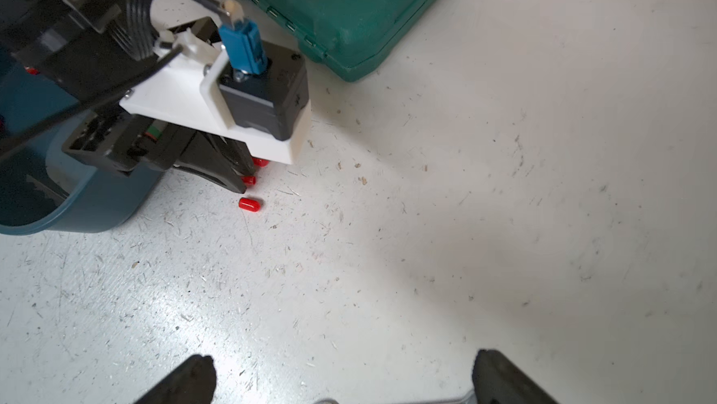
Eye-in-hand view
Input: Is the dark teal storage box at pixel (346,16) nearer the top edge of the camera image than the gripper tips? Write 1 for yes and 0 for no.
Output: 1
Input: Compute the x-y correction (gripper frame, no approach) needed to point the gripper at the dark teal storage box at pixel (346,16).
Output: 0.005 m to the right and 0.124 m up
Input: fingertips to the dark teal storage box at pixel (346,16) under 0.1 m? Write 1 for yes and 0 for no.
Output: 0
